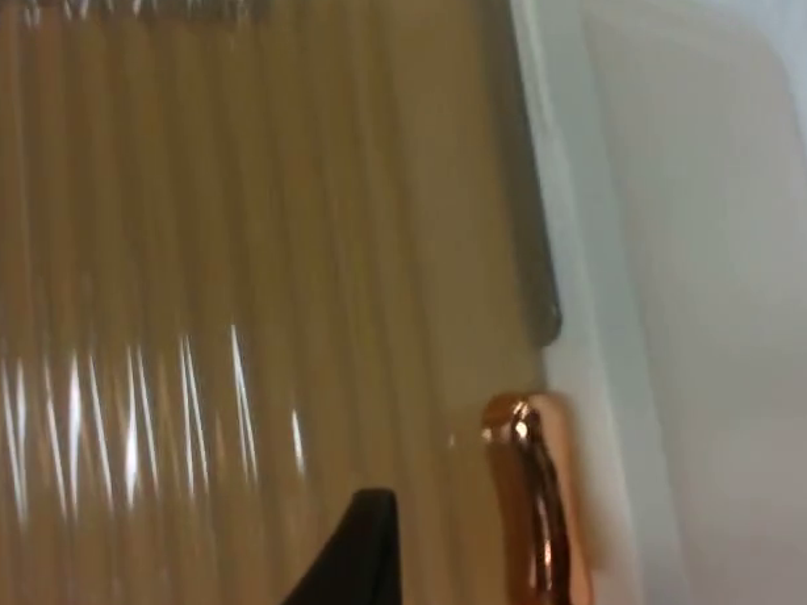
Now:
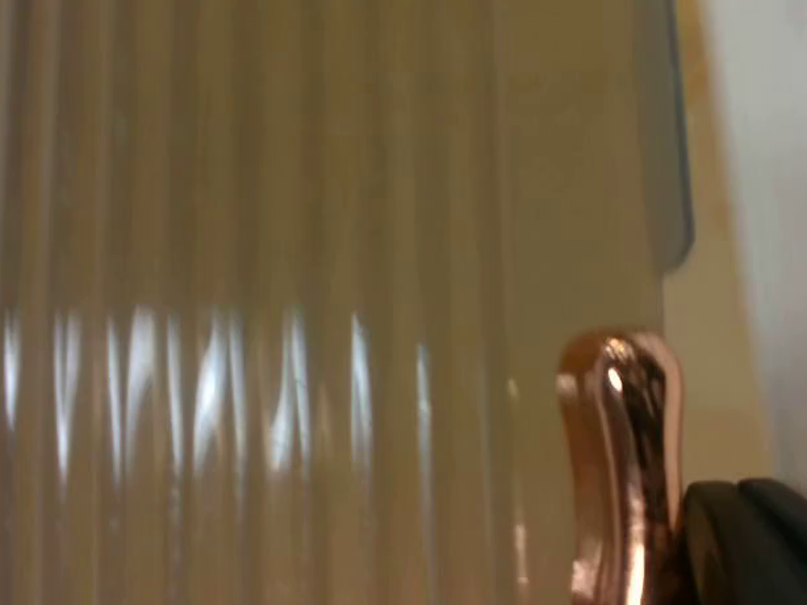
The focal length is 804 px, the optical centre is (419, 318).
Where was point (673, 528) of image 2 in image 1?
on the gripper
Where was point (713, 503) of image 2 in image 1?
on the gripper
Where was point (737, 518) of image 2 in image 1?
on the gripper
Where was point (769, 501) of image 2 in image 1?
on the gripper
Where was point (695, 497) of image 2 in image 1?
on the gripper
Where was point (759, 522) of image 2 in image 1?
on the gripper
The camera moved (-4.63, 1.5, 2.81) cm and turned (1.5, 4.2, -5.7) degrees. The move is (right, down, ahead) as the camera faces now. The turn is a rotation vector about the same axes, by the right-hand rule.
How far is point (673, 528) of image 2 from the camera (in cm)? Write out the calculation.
Match in image 1: it moves with the camera, so can't triangulate
Depth by eye ≈ 10.8 cm
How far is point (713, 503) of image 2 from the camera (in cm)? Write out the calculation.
Match in image 1: it moves with the camera, so can't triangulate
Depth by eye ≈ 11.1 cm
